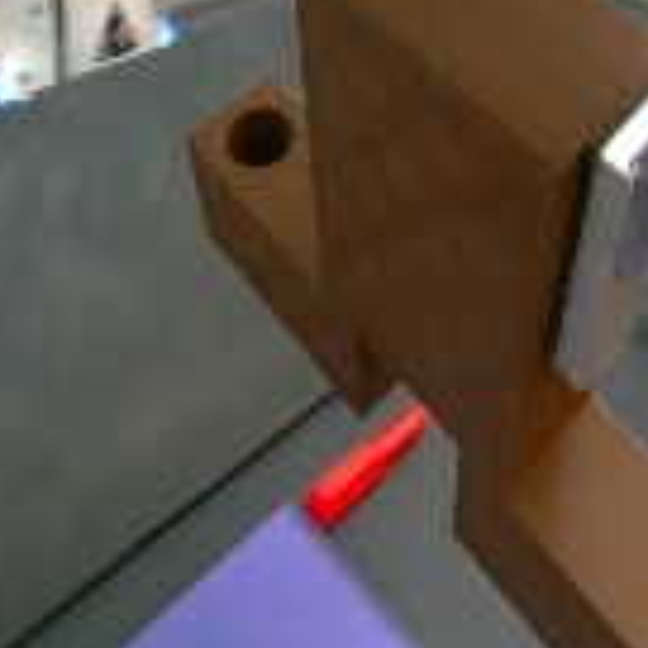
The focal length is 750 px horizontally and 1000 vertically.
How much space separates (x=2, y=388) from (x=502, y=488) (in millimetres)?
341

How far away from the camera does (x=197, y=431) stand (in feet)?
1.595

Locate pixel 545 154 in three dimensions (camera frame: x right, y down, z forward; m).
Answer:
(0.032, -0.018, 0.105)

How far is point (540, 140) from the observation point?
10.7cm

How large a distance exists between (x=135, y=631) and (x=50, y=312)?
5.68 inches

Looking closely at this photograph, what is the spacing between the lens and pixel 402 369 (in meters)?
0.171

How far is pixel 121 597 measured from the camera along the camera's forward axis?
0.447 m

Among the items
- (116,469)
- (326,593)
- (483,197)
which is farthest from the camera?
(116,469)

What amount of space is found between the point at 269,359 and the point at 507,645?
21.1 cm

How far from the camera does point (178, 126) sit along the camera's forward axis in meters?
0.490

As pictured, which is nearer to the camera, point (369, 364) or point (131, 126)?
point (369, 364)

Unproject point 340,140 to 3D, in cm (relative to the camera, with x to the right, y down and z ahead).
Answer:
(0.4, -2.7, 15.0)

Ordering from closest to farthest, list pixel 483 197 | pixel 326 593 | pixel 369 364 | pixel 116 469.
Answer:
1. pixel 483 197
2. pixel 369 364
3. pixel 326 593
4. pixel 116 469

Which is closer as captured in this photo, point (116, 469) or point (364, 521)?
point (116, 469)

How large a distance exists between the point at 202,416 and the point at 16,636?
0.139 metres

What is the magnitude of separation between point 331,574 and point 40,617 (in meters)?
0.165

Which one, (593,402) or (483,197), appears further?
(593,402)

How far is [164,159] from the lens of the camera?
484 millimetres

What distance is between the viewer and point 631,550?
15.1 centimetres

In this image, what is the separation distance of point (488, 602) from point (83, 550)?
0.794ft

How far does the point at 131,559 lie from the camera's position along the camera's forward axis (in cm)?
46.3

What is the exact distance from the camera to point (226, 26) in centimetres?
51.2

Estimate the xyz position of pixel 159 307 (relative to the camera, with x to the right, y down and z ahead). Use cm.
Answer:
(-10.0, -0.7, 47.7)
